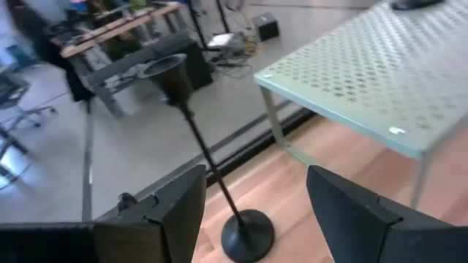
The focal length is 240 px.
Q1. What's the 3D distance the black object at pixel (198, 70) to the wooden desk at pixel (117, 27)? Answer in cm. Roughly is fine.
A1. 86

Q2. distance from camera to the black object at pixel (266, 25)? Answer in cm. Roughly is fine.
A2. 307

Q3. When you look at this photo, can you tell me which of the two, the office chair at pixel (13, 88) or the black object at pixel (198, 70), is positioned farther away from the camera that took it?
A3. office chair

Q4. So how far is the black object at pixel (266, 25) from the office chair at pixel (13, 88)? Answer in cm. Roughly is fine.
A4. 348

